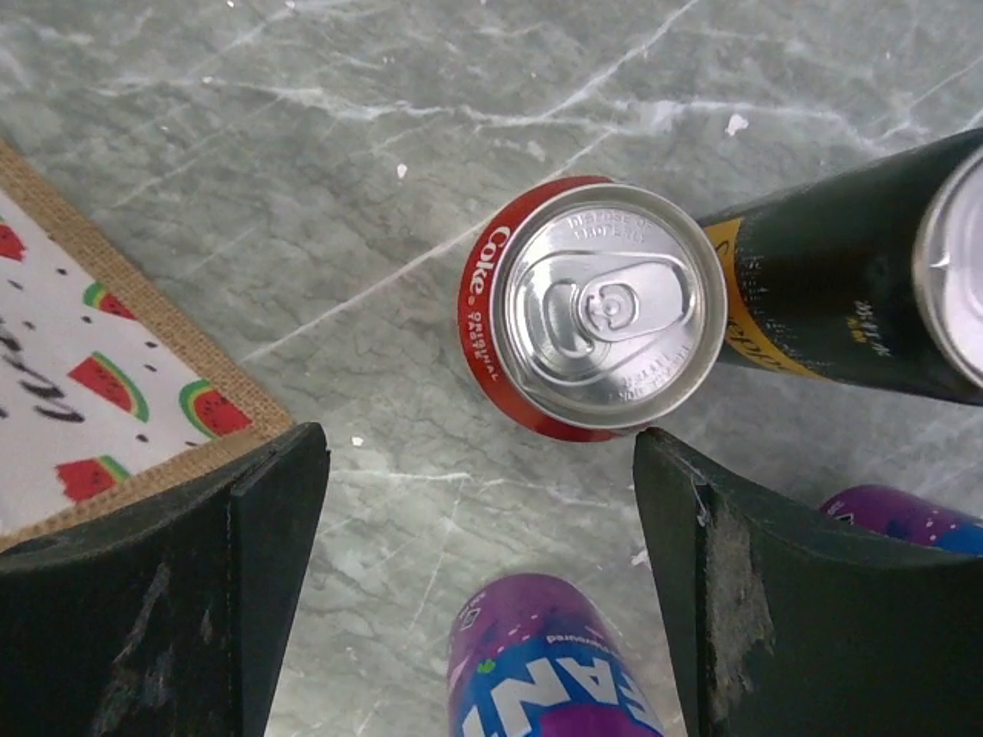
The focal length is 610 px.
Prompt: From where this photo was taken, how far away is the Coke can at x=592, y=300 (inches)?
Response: 5.2

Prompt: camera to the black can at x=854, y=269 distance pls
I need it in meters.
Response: 0.122

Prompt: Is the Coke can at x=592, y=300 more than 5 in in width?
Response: No.

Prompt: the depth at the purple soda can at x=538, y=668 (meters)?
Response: 0.176

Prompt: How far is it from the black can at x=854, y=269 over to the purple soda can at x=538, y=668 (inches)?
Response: 5.4

